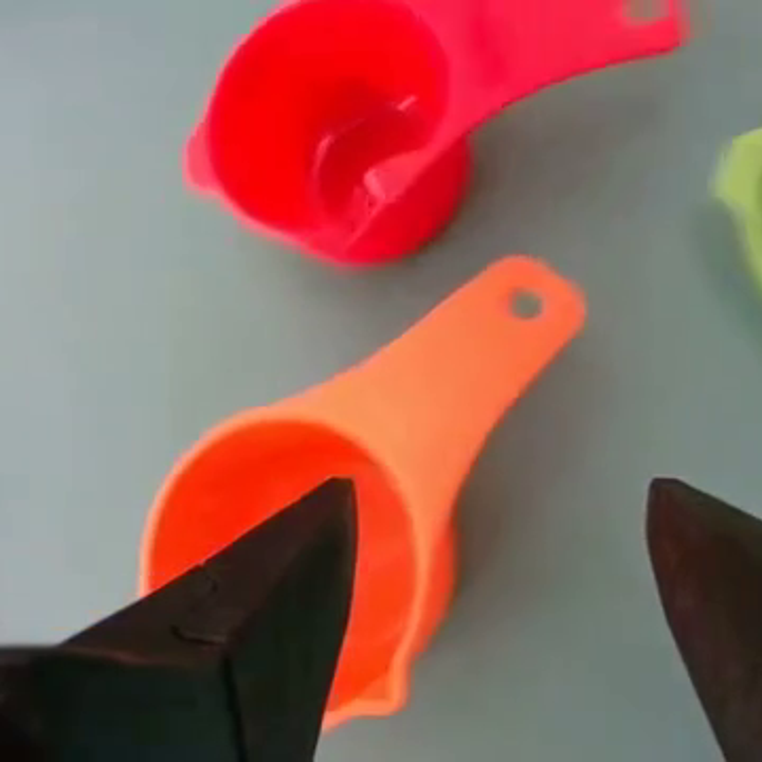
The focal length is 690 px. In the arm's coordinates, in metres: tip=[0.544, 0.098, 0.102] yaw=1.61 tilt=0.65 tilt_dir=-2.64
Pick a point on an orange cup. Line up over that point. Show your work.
Orange cup: pixel (255, 475)
Spot straight below the gripper: (577, 523)
Offset right in the picture ≈ -0.073 m
Offset up in the picture ≈ 0.011 m
Picture right, in the arm's axes = (cos(yaw), sin(yaw)) = (cos(1.61), sin(1.61)) = (-0.039, 0.999)
Picture up, in the arm's axes = (-sin(yaw), cos(yaw)) = (-0.999, -0.039)
Move = offset right × picture right + offset up × picture up = -0.073 × (-0.039, 0.999) + 0.011 × (-0.999, -0.039) = (-0.008, -0.073) m
Target = tip + move = (0.544, 0.098) + (-0.008, -0.073) = (0.536, 0.025) m
Distance to move = √((-0.008)² + (-0.073)²) = 0.073 m
Already lined up (within 0.02 m)? 0.073 ≥ 0.02, so no
